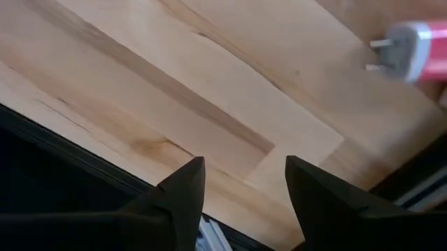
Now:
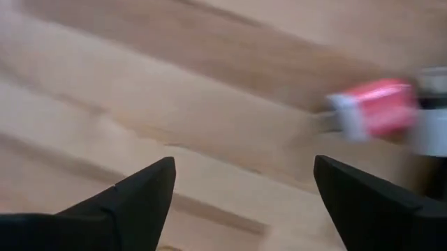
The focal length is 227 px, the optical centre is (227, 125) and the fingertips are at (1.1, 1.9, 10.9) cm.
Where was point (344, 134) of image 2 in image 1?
[393, 71]
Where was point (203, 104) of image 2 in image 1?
out of view
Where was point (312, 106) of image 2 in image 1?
[372, 33]
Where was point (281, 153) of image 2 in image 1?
[316, 76]
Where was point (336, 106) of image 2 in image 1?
[406, 35]
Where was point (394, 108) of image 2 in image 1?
out of view
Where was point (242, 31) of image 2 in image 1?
out of view
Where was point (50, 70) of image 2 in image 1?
out of view
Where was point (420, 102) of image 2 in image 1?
out of view
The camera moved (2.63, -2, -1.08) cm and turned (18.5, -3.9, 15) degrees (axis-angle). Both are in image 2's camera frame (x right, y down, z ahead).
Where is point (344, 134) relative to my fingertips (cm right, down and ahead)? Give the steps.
Match in image 1: (393, 71)
Lens distortion: small
Corrected for the turn = (393, 71) rotated by (-18.5, 3.9, -15) degrees = (397, 101)
Disparity in x = 397 - 344 = 53 px
Pixels from centre = 397 - 227 = 170 px
Depth = (focal length · move right - pixels from centre · move ahead) / disparity = (227 · 2.63 - 170 · (-1.08)) / 53 = (597.01 - (-183.6)) / 53 = 780.61 / 53 = 14.7 cm
Right of the camera = (x - centre x) · depth / focal length = (344 - 227) · 14.7 / 227 = 7.6 cm
Down from the camera = (y - centre y) · depth / focal length = (134 - 125) · 14.7 / 227 = 0.6 cm
Offset = (right, down, depth) - fingertips = (7.6, 0.6, 14.7) - (1.1, 1.9, 10.9) = (6.5, -1.3, 3.8) cm
Between the fingers? no
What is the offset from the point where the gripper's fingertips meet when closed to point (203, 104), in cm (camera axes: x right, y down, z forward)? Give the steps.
Match in image 1: out of view, so can't triangulate
Depth ≈ 16.0 cm
Right of the camera = (x - centre x) · depth / focal length = (203 - 227) · 16.0 / 227 = -1.7 cm
Down from the camera = (y - centre y) · depth / focal length = (104 - 125) · 16.0 / 227 = -1.5 cm
Offset = (right, down, depth) - fingertips = (-1.7, -1.5, 16.0) - (1.1, 1.9, 10.9) = (-2.8, -3.4, 5.1) cm
Between the fingers? no
